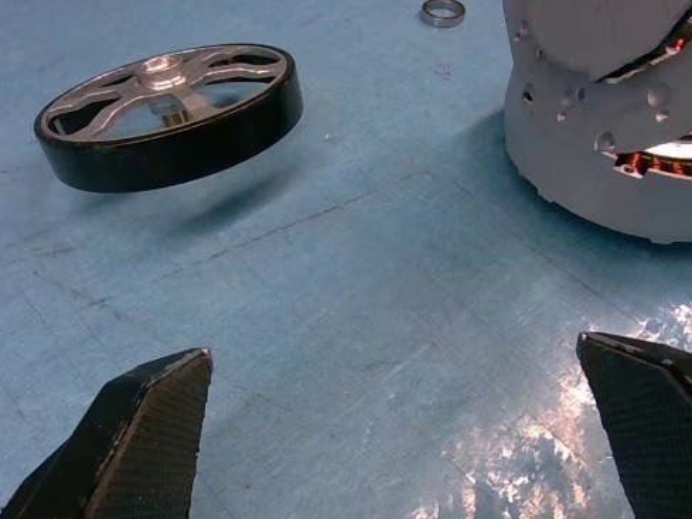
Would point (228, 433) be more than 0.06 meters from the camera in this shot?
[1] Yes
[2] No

1

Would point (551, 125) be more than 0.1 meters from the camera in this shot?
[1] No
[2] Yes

2

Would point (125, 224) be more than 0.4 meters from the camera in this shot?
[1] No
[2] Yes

1

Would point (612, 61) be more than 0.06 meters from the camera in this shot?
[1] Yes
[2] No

1

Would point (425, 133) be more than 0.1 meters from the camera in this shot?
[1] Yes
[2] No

1

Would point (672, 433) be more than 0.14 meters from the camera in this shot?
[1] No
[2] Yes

1

